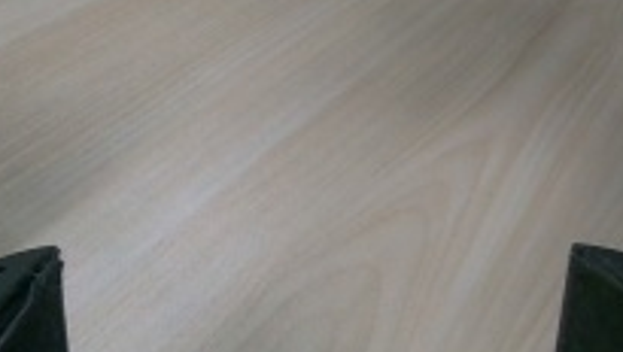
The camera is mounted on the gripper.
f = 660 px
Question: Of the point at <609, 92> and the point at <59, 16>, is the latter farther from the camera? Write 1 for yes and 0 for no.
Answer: 0

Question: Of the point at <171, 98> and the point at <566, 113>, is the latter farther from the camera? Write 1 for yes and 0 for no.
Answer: 1

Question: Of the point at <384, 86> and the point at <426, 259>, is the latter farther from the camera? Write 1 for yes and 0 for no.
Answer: 0

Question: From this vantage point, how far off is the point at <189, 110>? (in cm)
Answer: 20.5

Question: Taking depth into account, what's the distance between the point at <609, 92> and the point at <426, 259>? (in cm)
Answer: 13.6

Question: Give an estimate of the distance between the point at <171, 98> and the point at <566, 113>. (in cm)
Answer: 15.4

